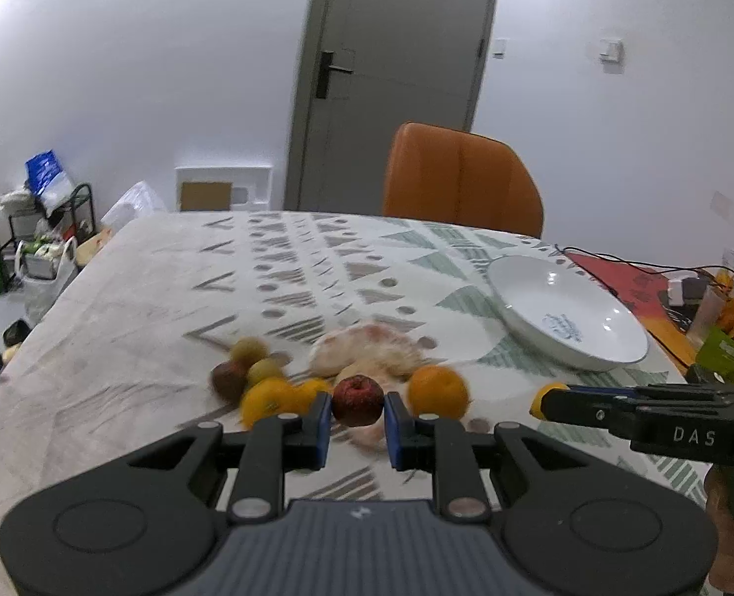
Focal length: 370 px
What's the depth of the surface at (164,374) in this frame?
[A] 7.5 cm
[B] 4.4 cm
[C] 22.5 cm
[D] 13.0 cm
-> [C]
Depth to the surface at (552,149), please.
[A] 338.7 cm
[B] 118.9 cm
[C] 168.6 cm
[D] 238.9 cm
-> [B]
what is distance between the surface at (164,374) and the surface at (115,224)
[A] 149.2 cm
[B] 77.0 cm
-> [A]
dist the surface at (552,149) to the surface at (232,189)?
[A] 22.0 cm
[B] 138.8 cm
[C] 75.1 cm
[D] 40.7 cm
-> [B]
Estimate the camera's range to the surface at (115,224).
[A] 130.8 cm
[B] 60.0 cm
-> [A]
